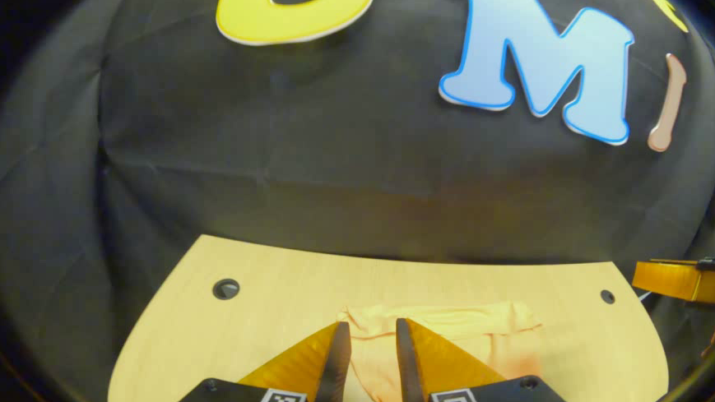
What is the depth separation between the folded shirt at (457, 332) and the point at (476, 224), the farther of the two, in millimeters? 98 millimeters
What is the depth separation between the point at (369, 330) and the point at (178, 186), the farther of the two, in millimeters? 112 millimeters
What is the depth separation between the point at (313, 143) and the point at (531, 277), the farther of the two, in millimeters? 75 millimeters
What is the depth separation between the point at (276, 23) and the point at (321, 227), the farther of the two, in millimeters? 204 millimeters
How far away does the table at (260, 291) sit from the point where this was shot, in millimeters? 462 millimeters
Distance from the folded shirt at (457, 332) to the table at (260, 291), in millimeters? 380 millimeters
